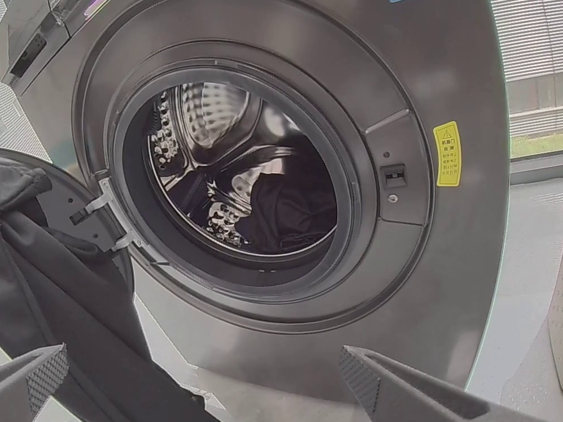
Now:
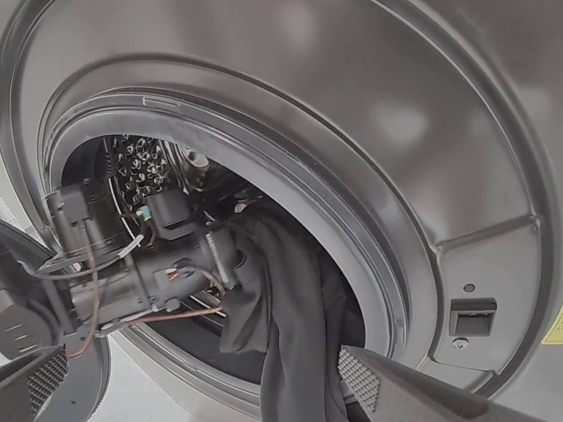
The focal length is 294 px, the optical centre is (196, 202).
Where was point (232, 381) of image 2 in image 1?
[238, 291]
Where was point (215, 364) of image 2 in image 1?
[222, 277]
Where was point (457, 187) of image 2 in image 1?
[365, 94]
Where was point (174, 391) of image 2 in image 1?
[181, 335]
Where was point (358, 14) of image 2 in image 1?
[316, 22]
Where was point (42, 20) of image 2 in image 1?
[144, 12]
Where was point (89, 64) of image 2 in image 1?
[174, 40]
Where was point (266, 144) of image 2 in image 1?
[276, 81]
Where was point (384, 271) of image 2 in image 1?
[338, 148]
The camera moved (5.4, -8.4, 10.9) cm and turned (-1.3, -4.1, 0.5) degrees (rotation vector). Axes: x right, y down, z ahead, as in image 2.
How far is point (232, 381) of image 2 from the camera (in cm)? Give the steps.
Same point in image 1: (238, 291)
Lens distortion: too large to triangulate
Estimated depth ≈ 31.6 cm
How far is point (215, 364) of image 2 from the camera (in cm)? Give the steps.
Same point in image 1: (222, 277)
Lens distortion: too large to triangulate
Estimated depth ≈ 32.6 cm
